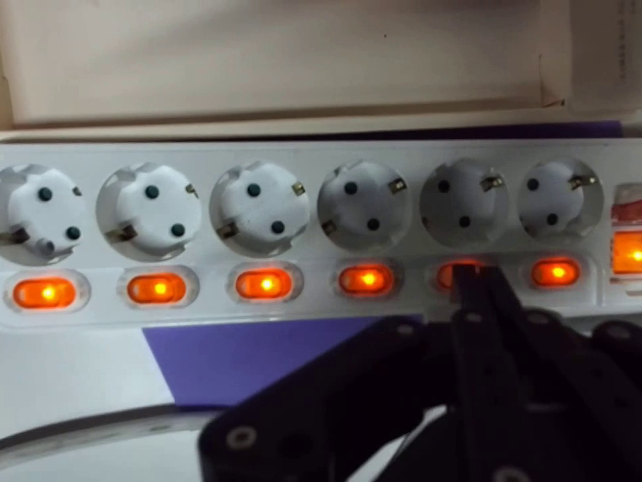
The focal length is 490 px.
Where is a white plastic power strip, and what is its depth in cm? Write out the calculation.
Position in the image: (628, 168)
Edges: (339, 141), (342, 315)
Size in pixels = √((342 − 339)² + (315 − 141)²) = 174 px
Physical size ≈ 7.3 cm
Distance = focal length × physical size / size in pixels = 490 × 7.3 / 174 = 20.6 cm
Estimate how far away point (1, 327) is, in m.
0.193
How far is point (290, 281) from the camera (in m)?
0.203
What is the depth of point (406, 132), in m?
0.220
